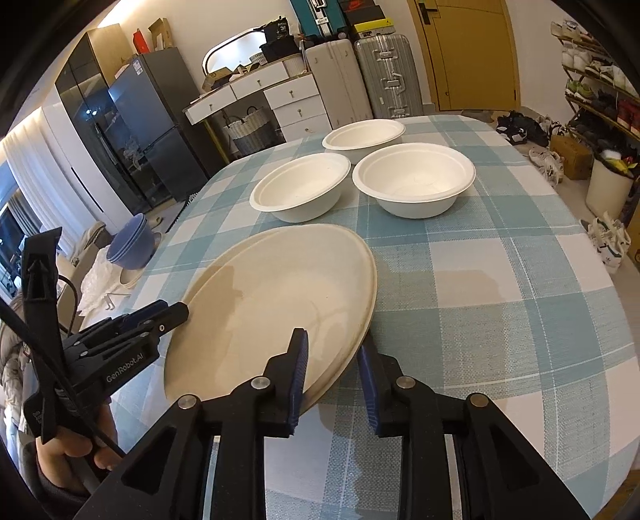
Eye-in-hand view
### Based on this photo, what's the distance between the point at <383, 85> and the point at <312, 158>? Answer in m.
1.372 m

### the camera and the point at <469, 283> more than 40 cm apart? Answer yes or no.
no

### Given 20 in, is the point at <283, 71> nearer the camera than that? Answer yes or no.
no

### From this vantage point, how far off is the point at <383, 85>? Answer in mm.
1159 mm

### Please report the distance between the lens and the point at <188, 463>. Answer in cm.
4.3 cm

